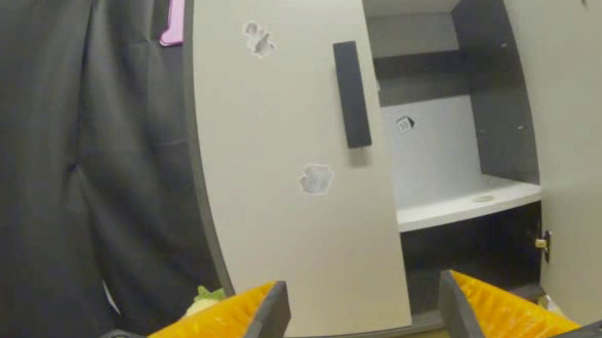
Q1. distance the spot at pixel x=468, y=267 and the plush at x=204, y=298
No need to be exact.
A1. 24 inches

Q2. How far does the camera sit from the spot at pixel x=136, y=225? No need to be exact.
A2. 42 inches

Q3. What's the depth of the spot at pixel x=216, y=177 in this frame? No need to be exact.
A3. 19 inches

